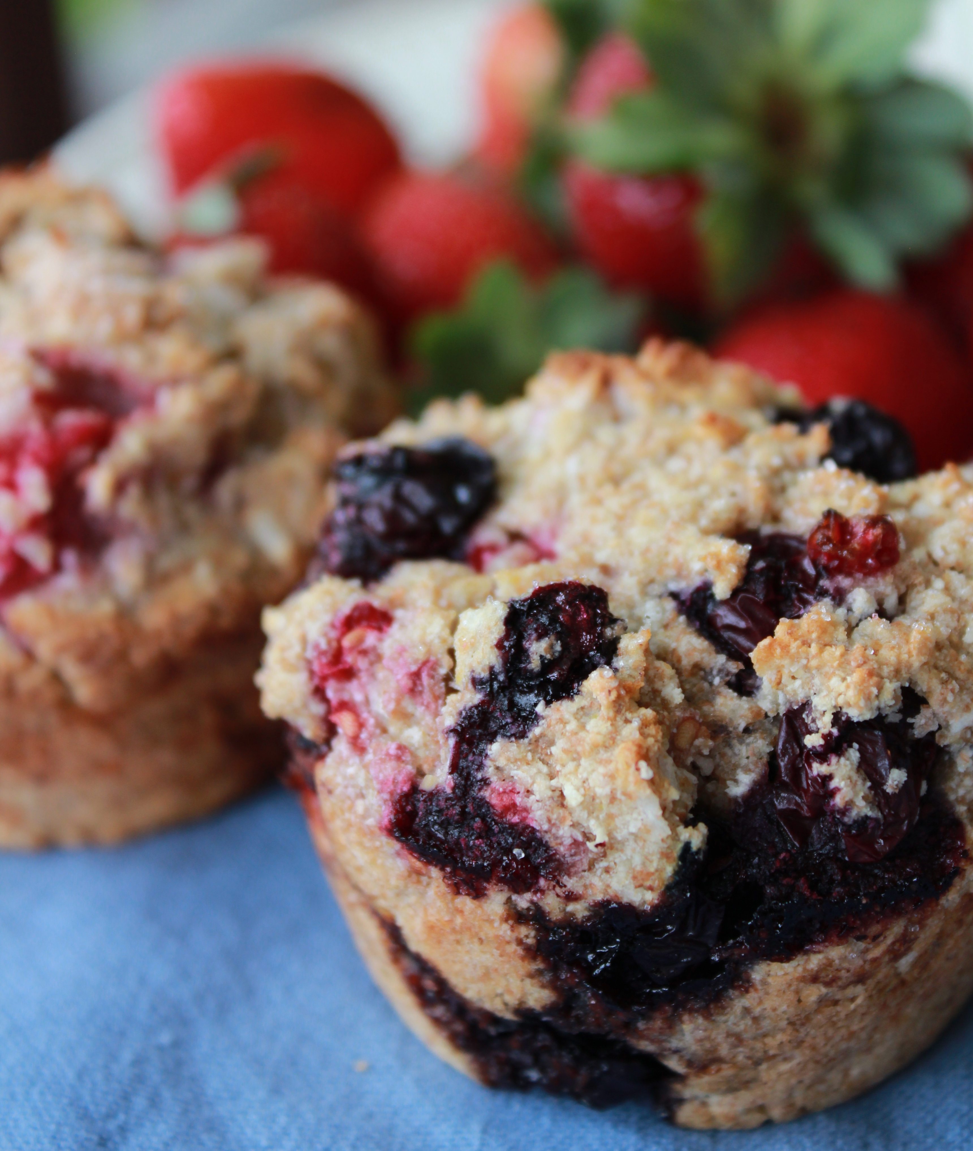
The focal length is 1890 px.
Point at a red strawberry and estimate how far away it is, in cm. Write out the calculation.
Pixel: (631, 204)
Opposite edges: (592, 50), (661, 298)
Apparent span = sqrt((661 - 592)^2 + (298 - 50)^2) = 257 px
Real span: about 3.4 cm
Depth = focal length * real span / apparent span = 1890 * 3.4 / 257 = 25.0 cm
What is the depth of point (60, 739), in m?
0.202
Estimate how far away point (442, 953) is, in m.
0.168
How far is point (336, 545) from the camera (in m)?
0.182
